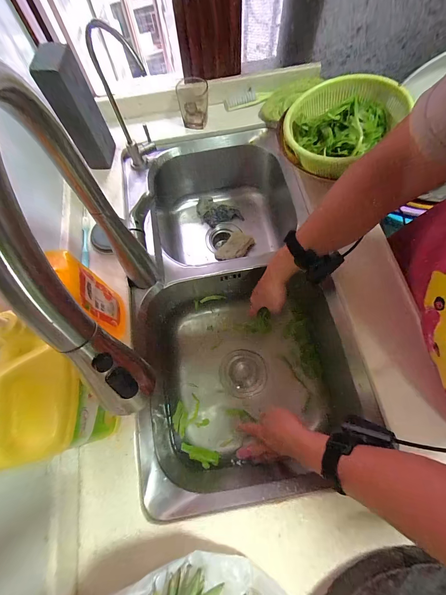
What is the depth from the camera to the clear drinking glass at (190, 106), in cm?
61.2
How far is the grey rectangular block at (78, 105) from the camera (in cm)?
50.4
